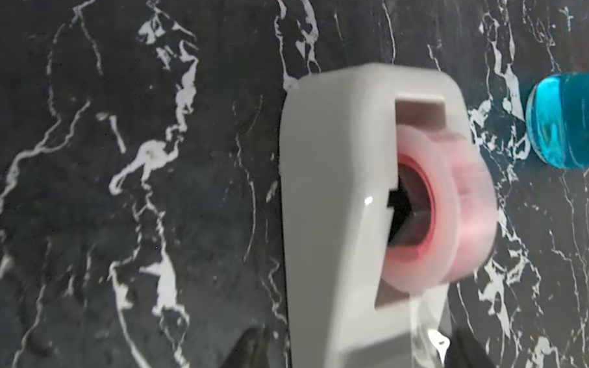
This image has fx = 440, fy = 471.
What's the z-distance of the tape dispenser at (x=337, y=198) from the camera? Answer in cm. Answer in JSON. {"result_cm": 13.9}
